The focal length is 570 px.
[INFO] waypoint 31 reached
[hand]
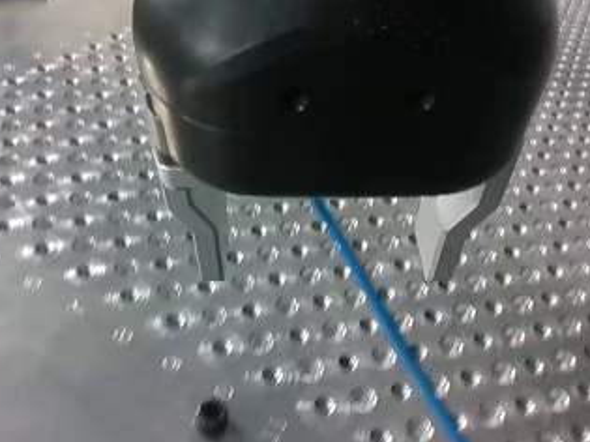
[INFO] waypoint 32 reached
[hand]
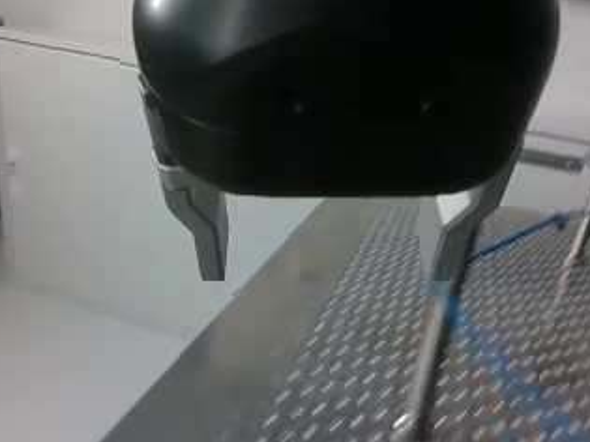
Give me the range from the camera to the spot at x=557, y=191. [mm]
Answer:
1101
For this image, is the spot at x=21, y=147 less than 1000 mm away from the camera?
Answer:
no
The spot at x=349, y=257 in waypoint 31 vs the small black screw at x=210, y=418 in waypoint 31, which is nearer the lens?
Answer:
small black screw at x=210, y=418 in waypoint 31
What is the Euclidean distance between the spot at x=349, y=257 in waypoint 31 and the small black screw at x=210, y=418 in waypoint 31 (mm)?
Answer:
92
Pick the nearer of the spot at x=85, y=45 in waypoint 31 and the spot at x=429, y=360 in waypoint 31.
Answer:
spot at x=429, y=360 in waypoint 31
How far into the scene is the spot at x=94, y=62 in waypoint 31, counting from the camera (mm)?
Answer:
328
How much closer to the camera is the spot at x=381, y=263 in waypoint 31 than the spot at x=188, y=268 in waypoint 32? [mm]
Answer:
1208
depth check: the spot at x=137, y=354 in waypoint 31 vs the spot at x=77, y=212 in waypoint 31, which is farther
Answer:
spot at x=77, y=212 in waypoint 31
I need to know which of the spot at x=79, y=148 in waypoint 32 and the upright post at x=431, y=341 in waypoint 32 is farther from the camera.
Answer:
spot at x=79, y=148 in waypoint 32
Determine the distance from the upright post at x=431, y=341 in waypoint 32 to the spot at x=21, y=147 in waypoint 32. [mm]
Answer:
1455
